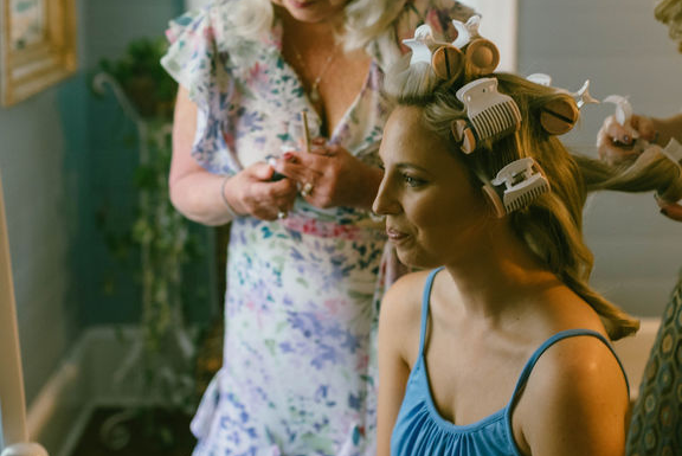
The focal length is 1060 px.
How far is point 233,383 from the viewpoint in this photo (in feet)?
6.15

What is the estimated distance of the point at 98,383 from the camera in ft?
12.7

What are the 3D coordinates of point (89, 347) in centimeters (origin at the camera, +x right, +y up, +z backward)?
(-88, -42, -380)

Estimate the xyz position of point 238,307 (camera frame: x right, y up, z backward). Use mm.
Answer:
(-177, -137, -1867)

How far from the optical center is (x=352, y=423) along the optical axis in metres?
1.76

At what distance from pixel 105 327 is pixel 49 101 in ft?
3.10

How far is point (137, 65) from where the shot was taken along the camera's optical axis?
3276mm

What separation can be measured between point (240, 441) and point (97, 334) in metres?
2.11

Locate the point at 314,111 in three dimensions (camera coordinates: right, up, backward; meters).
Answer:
(-0.04, 0.19, -1.75)

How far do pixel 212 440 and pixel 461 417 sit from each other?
77 centimetres

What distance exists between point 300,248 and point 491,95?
0.72 m

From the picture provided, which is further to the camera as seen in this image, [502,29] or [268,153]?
[502,29]

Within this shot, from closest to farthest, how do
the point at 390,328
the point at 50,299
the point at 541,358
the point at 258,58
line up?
the point at 541,358 → the point at 390,328 → the point at 258,58 → the point at 50,299

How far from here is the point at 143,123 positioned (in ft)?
10.9

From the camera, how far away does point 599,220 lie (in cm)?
361

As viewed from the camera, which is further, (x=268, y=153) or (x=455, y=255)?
(x=268, y=153)

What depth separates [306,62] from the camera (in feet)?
5.90

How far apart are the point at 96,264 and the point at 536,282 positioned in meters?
2.79

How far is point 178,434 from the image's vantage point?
3.59m

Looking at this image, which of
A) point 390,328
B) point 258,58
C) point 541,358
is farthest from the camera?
point 258,58

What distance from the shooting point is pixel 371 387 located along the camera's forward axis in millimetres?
1754

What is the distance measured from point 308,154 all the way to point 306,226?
0.18 m

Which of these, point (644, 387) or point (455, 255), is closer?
point (455, 255)
